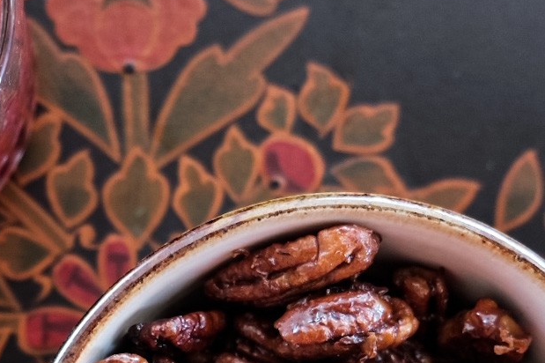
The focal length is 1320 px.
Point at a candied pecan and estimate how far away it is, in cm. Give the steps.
Pixel: (295, 267)
Edge pixels: (205, 292), (378, 242)
Span in the image = √((378 − 205)² + (292 − 242)²) = 180 px
Actual span ≈ 3.3 cm
Depth = focal length × actual span / span in the image = 1320 × 3.3 / 180 = 24.2 cm
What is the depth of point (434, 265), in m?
0.252
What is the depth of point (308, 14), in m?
0.296
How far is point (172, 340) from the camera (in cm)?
24.5
